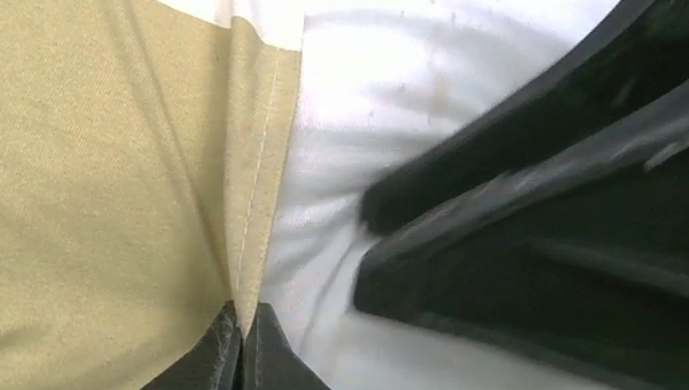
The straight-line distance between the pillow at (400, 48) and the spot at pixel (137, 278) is 101mm.
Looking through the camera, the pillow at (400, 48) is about 179mm away.
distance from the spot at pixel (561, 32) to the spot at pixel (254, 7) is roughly 101mm
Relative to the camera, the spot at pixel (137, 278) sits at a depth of 145mm.
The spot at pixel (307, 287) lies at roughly 153mm from the camera.
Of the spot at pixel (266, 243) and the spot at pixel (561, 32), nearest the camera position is the spot at pixel (266, 243).
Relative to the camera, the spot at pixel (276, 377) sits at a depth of 91mm.
